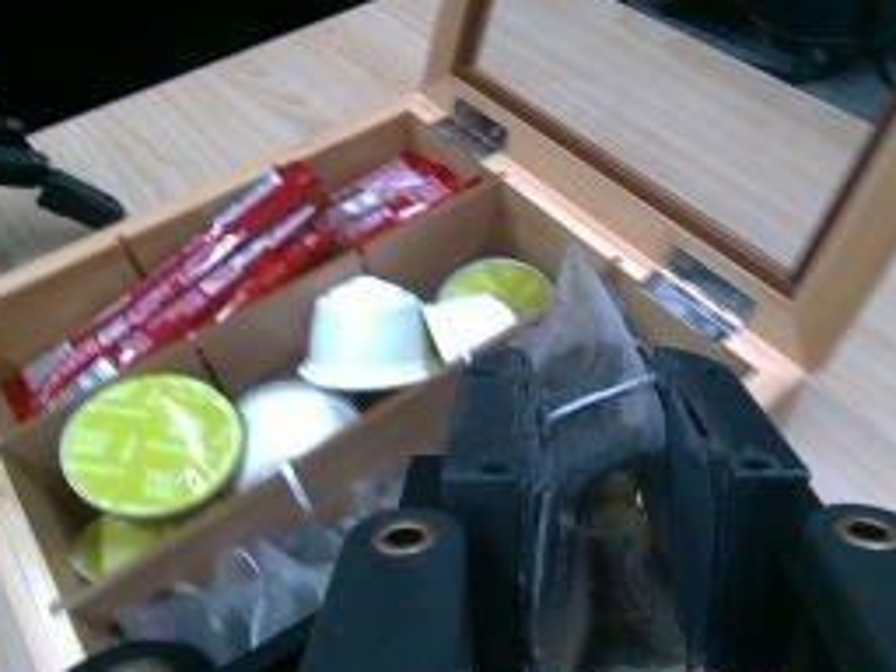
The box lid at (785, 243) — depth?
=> 27.0 centimetres.
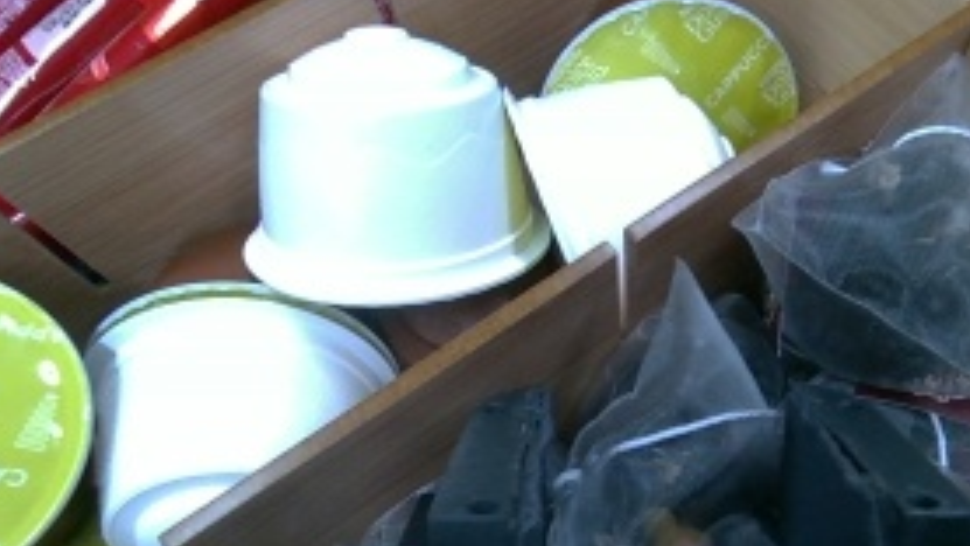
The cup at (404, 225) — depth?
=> 11.6 centimetres.
